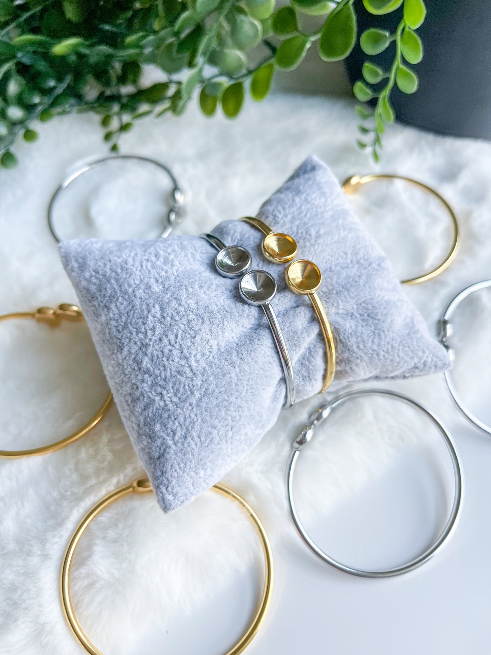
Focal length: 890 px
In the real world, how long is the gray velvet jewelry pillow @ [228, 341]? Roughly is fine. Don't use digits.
Four inches.
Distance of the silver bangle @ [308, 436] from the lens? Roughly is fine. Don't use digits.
Twelve inches.
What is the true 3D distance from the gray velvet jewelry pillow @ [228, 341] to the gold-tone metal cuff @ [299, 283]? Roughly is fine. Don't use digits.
One inch.
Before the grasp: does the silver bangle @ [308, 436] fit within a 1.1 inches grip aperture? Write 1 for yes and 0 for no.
0
